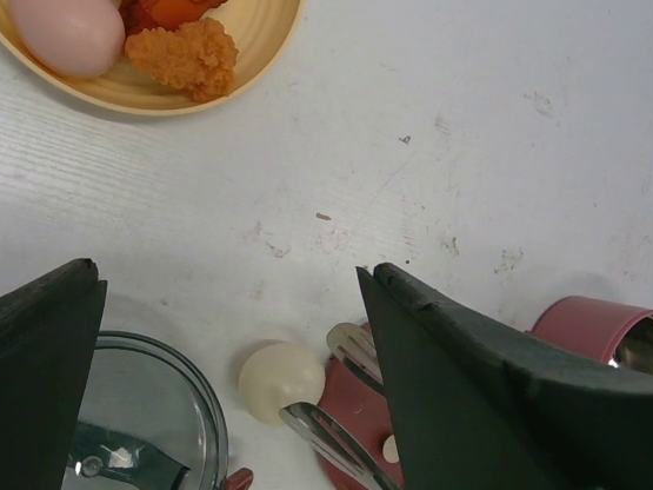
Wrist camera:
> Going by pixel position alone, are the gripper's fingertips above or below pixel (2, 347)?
Above
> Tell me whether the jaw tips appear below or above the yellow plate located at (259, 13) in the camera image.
Below
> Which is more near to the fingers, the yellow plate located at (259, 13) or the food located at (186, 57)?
The food
